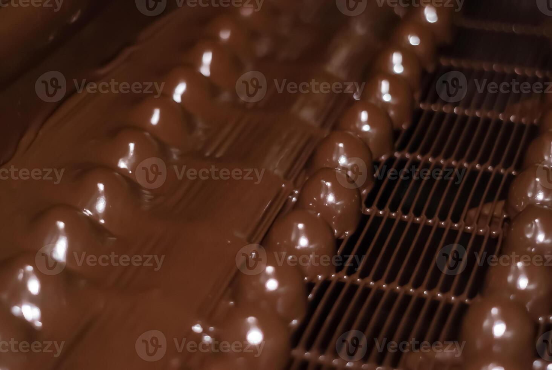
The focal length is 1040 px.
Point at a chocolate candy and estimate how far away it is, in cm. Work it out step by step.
Position in the image: (276, 289)
Opposite edges: (241, 273), (305, 306)
Size in pixels = √((305 - 241)² + (306 - 273)²) = 72 px
Real size ≈ 2.7 cm
Distance from the camera = focal length × real size / size in pixels = 1040 × 2.7 / 72 = 39.0 cm
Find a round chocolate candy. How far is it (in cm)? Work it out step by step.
Position in the image: (498, 329)
Opposite edges: (462, 322), (534, 336)
Size in pixels = √((534 - 462)² + (336 - 322)²) = 73 px
Real size ≈ 2.5 cm
Distance from the camera = focal length × real size / size in pixels = 1040 × 2.5 / 73 = 35.6 cm
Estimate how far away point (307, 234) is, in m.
0.397
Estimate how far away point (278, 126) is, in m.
0.477
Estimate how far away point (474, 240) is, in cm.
40.6
